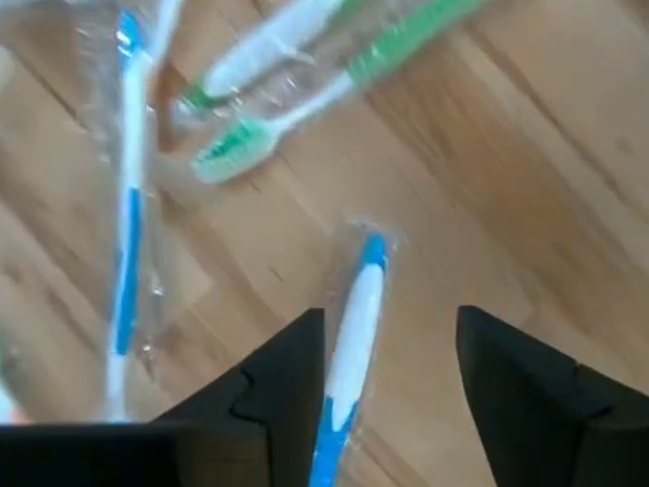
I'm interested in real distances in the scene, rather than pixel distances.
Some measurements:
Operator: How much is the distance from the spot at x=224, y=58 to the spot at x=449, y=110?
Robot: 8 centimeters
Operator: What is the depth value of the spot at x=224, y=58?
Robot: 17 centimeters
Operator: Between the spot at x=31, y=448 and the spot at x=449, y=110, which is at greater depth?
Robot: the spot at x=449, y=110
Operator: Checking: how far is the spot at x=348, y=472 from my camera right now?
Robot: 17 centimeters
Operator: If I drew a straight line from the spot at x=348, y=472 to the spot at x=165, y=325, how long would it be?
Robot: 9 centimeters
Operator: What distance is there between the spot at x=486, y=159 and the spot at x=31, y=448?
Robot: 15 centimeters
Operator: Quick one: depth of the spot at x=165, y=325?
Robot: 18 centimeters
